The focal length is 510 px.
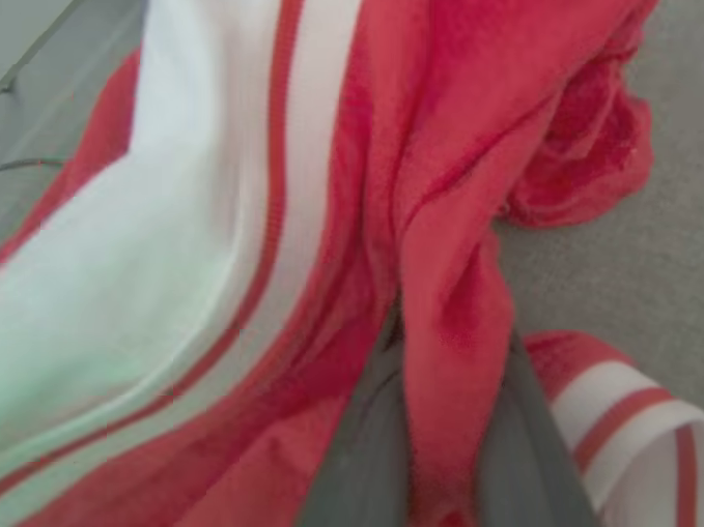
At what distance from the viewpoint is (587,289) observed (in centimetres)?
13.6

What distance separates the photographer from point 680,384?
11.9 centimetres

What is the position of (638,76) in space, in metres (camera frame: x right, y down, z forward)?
(0.100, -0.066, 0.160)

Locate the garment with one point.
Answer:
(440, 72)

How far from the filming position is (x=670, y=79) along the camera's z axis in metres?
0.16

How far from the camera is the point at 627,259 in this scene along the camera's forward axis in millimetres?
136

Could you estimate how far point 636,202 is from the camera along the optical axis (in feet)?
0.46

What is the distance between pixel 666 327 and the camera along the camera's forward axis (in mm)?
125

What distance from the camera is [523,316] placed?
13.7cm

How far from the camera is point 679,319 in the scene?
0.409 feet
